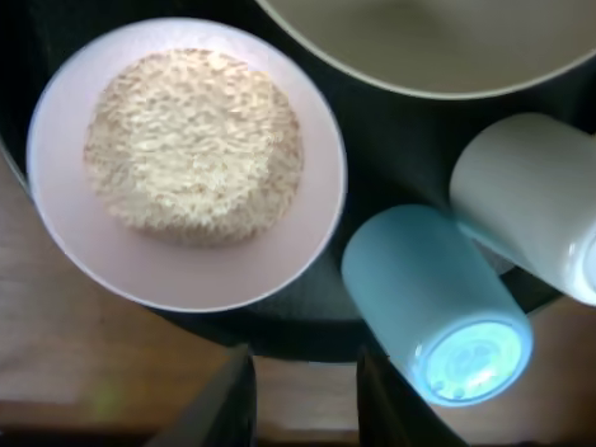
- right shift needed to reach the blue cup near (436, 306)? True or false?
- true
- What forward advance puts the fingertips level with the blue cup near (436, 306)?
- Approximately 7.0 cm.
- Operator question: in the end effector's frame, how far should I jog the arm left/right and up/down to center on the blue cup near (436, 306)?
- 5.4 cm to the right, 3.8 cm down.
